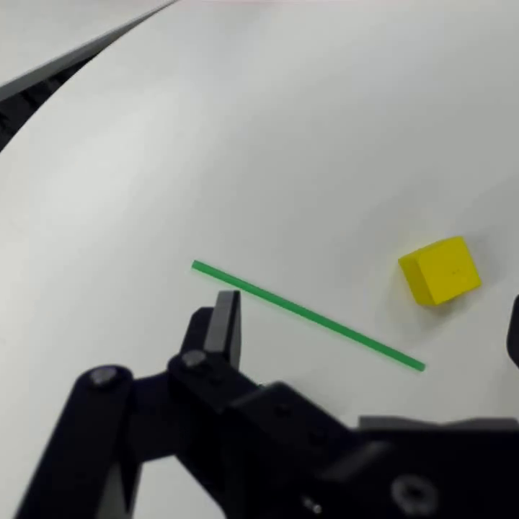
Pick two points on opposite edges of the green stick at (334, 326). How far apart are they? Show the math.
Physical span ~ 25.2 cm
Endpoints: (192, 263), (424, 367)
Span in the image = sqrt((424 - 192)**2 + (367 - 263)**2) = 254 px
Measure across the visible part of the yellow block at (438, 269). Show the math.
Physical span ~ 5.2 cm
Endpoints: (428, 245), (451, 297)
Span in the image = sqrt((451 - 428)**2 + (297 - 245)**2) = 57 px
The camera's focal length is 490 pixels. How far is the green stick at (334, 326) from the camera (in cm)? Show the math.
Distance from the camera = focal length * physical span / span in the image = 490 * 25.2 / 254 = 48.6 cm
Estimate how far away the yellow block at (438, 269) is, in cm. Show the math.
Distance from the camera = focal length * physical span / span in the image = 490 * 5.2 / 57 = 44.7 cm
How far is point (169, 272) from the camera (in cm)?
48.3
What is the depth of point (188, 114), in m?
0.494
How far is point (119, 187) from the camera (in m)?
0.486
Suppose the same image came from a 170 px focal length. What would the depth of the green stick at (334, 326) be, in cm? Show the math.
Distance from the camera = focal length * physical span / span in the image = 170 * 25.2 / 254 = 16.9 cm
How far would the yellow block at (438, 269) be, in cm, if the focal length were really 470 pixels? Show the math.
Distance from the camera = focal length * physical span / span in the image = 470 * 5.2 / 57 = 42.9 cm
